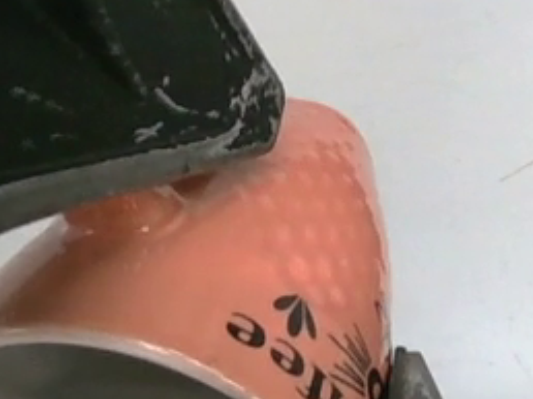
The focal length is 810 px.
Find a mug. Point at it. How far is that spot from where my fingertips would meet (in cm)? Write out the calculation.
Where the fingertips would meet: pixel (352, 369), depth: about 14.9 cm
Mug: pixel (186, 309), depth: about 10.2 cm
Ahead = object depth - fingertip depth = 10.2 - 14.9 = -4.7 cm
Right of the fingertips: about -2.0 cm
Down from the fingertips: about -1.3 cm
Total distance = sqrt(ahead^2 + right^2 + down^2) = sqrt((-4.7)^2 + (-2.0)^2 + (-1.3)^2) = 5.3 cm
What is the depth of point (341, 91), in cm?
40.9
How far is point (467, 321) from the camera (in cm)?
42.3
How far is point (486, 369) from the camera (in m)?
0.427
